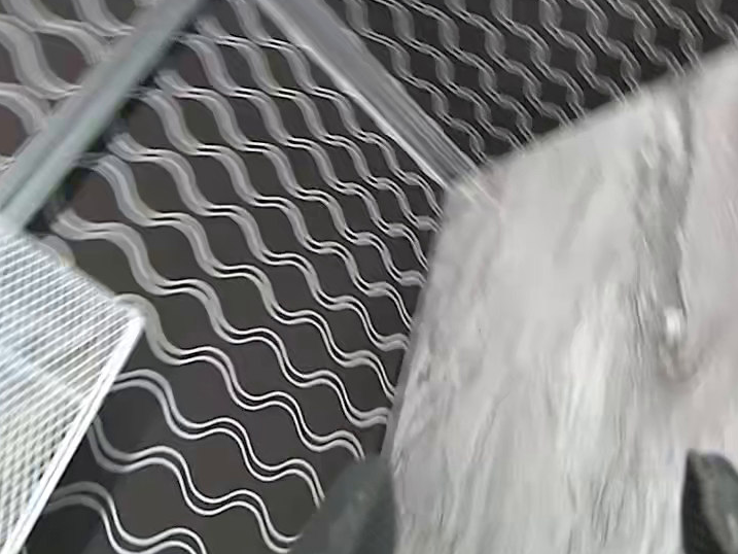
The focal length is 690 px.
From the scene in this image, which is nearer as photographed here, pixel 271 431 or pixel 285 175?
pixel 271 431

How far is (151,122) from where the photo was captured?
70.2 centimetres

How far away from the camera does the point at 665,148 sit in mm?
641

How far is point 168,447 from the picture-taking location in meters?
0.654

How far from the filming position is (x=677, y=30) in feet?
2.342

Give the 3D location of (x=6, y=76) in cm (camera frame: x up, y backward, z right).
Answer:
(15.7, -62.2, -28.2)

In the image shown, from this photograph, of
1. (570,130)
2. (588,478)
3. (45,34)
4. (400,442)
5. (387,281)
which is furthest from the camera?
(387,281)

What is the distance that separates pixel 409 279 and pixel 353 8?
0.315 meters

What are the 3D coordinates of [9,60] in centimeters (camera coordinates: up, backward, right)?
(17.1, -62.6, -28.3)

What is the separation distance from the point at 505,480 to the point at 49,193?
1.376 feet

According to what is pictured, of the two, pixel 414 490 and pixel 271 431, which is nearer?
pixel 414 490

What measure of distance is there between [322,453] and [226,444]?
0.333ft

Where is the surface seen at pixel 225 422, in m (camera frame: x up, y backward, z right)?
(-0.108, -0.692, -0.113)

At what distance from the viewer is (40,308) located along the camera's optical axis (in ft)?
1.580

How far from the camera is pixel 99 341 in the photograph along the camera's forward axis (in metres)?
0.478

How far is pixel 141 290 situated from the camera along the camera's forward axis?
2.181 feet

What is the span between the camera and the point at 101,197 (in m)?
0.658

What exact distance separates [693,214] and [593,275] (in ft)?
0.354

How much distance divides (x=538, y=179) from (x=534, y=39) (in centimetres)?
16.6

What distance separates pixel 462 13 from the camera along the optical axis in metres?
0.790

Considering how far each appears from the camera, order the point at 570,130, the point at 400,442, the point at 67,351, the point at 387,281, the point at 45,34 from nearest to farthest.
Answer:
1. the point at 67,351
2. the point at 45,34
3. the point at 400,442
4. the point at 570,130
5. the point at 387,281

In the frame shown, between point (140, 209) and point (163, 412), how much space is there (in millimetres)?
161

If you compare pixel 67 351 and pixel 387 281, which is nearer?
pixel 67 351
